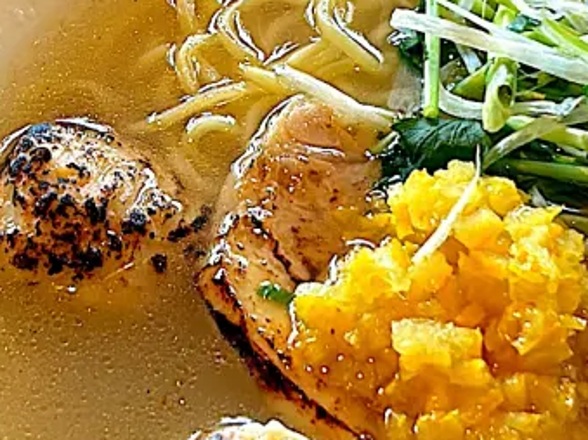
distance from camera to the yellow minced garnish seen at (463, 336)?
34.7 centimeters
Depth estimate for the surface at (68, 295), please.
37.9 centimeters
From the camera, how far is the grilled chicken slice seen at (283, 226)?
38.4 centimeters
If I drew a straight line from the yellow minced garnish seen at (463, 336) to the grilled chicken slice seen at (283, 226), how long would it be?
4.6 centimeters
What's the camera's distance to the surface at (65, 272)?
37.8 centimeters
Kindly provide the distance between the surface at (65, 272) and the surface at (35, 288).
0.5 centimeters
